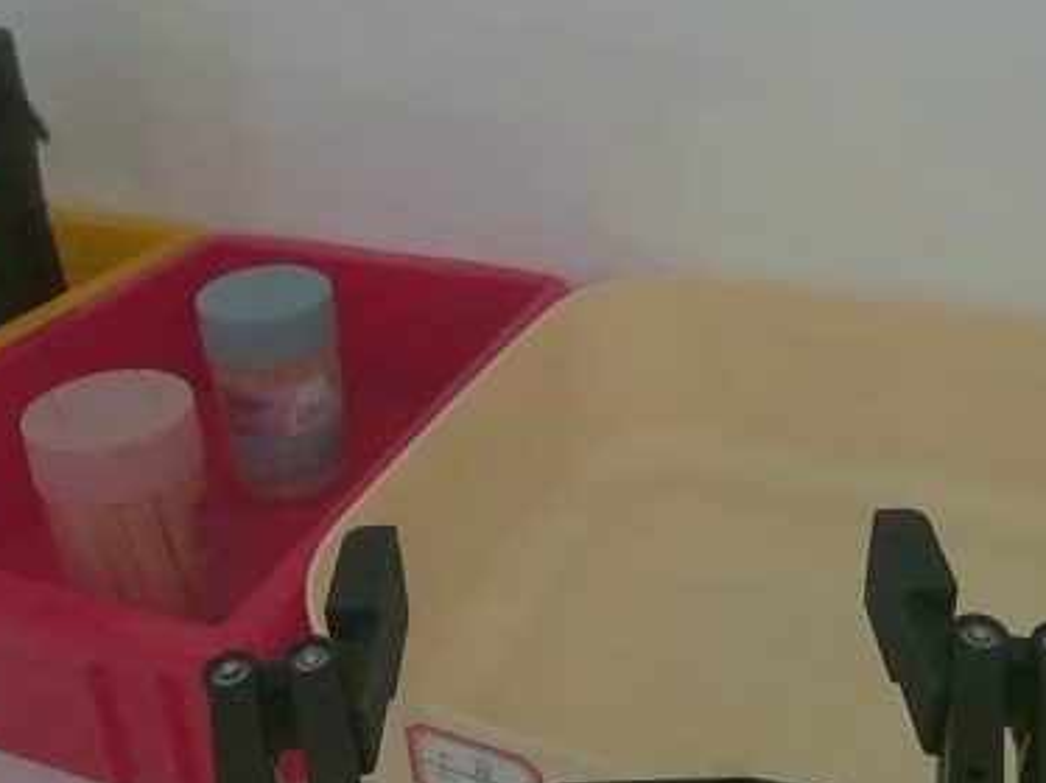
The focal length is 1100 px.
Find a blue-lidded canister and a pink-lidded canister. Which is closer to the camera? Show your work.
Blue-lidded canister: at (267, 320), depth: about 38.7 cm
Pink-lidded canister: at (118, 465), depth: about 31.3 cm
Compare the depths: 31.3 < 38.7
Closer to the camera: pink-lidded canister
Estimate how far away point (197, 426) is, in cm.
33.3
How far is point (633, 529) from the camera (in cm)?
40.7
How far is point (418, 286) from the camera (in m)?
0.462
